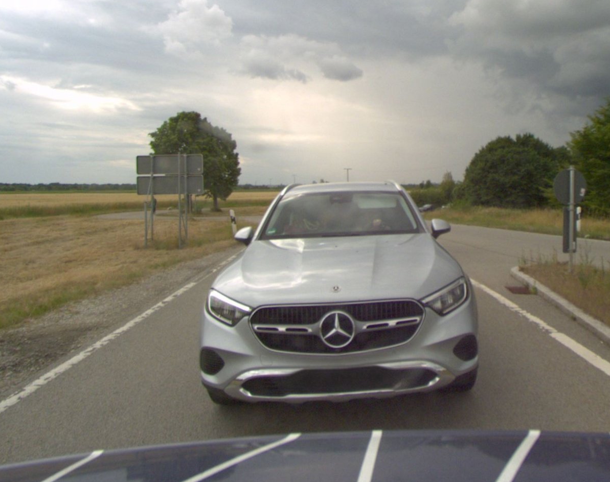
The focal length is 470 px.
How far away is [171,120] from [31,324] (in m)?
35.2

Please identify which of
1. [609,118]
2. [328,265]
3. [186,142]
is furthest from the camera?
[186,142]

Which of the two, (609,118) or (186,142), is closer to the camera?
(609,118)

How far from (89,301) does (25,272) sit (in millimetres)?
5650

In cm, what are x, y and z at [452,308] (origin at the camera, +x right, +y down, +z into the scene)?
(98, 44, 296)

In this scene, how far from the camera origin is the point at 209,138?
3919 centimetres

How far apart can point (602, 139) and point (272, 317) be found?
25.2m

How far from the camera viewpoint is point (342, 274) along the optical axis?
325cm

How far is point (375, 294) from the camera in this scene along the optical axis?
300 cm

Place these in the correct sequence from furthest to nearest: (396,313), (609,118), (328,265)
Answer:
(609,118) → (328,265) → (396,313)

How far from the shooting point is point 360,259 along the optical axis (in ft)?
12.6

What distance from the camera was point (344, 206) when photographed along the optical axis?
4531 millimetres

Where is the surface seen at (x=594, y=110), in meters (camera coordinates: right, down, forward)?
(15.68, -6.97, 22.35)

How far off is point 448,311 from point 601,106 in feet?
83.8

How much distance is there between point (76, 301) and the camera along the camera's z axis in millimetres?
8057

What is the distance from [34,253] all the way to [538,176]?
3625 centimetres

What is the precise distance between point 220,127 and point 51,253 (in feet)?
103

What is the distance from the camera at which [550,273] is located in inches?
300

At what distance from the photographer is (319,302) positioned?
117 inches

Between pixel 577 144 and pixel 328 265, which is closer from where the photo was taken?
pixel 328 265

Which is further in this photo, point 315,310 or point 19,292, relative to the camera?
point 19,292

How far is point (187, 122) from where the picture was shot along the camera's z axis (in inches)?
1523

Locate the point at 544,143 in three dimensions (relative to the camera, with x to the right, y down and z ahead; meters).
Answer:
(26.11, -10.43, 46.07)
